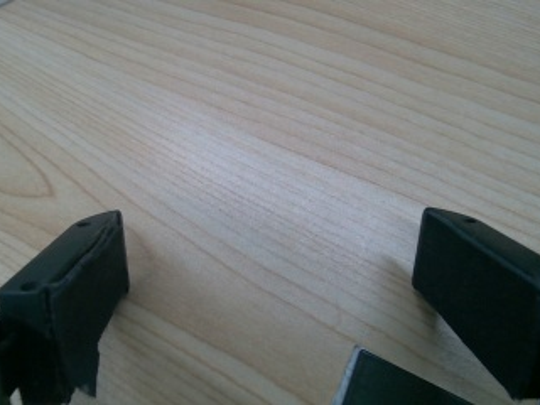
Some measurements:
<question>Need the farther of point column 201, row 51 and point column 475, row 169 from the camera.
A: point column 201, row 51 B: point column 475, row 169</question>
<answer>A</answer>
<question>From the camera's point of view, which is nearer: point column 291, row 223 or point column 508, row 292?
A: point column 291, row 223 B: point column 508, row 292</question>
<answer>B</answer>
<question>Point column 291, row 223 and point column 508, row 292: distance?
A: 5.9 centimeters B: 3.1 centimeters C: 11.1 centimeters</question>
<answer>A</answer>
